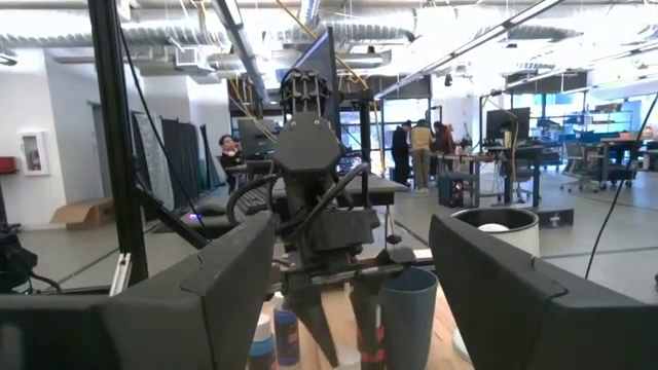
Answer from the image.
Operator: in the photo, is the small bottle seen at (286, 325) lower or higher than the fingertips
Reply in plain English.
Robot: In the photo, the small bottle seen at (286, 325) appears lower than the fingertips.
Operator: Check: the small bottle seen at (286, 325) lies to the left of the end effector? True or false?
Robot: true
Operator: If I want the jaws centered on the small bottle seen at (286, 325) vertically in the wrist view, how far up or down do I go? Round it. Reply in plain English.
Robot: Move 27 cm down.
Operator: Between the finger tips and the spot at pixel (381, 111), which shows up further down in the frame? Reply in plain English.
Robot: The finger tips are further down in the frame.
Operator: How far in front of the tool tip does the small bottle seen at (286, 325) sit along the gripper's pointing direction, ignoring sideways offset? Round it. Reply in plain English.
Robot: Roughly 25 cm.
